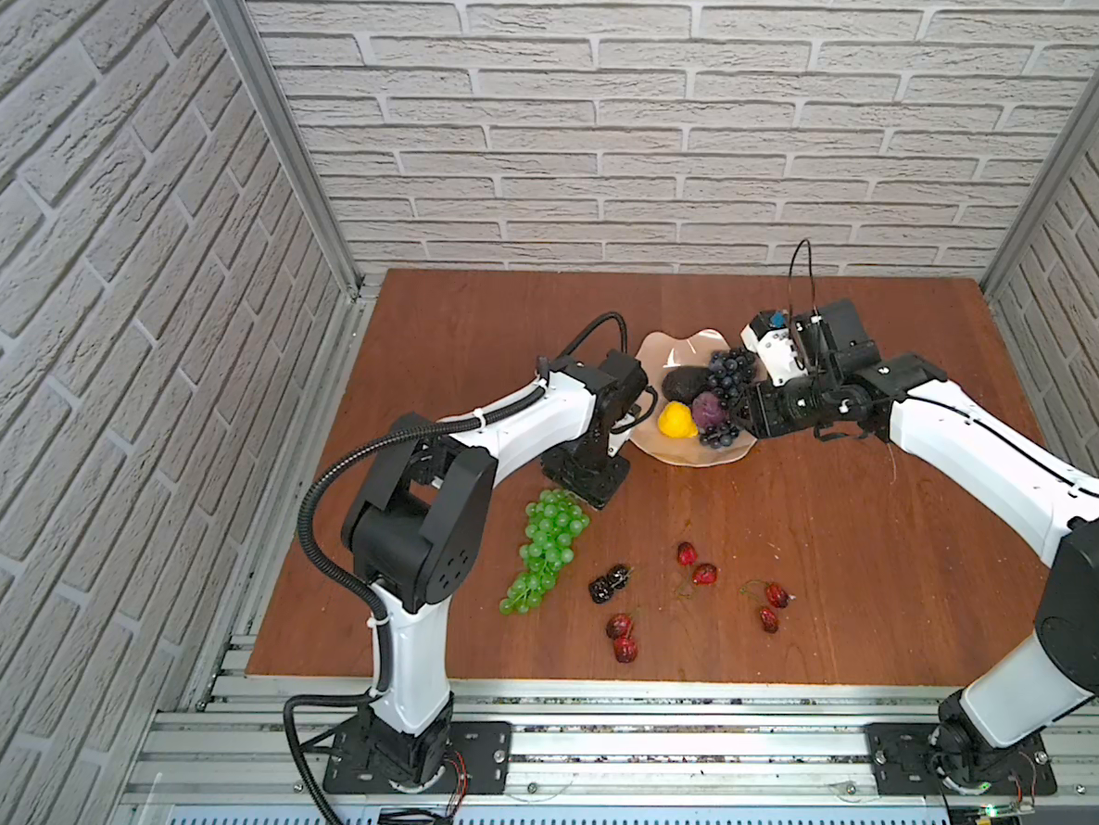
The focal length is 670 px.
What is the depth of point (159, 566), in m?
0.775
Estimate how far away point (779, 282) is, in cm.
126.0
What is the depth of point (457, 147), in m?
1.072
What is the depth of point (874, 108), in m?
1.027
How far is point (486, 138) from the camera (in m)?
1.060
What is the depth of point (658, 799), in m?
0.744
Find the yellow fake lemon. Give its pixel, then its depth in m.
(675, 418), 0.999 m
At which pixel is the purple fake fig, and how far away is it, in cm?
(707, 409), 100.1 cm
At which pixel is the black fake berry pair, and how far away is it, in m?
(601, 589), 0.861 m
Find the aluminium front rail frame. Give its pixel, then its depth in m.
(615, 770), 0.749 m
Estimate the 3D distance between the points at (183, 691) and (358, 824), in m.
0.297
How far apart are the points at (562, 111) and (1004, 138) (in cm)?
69.8
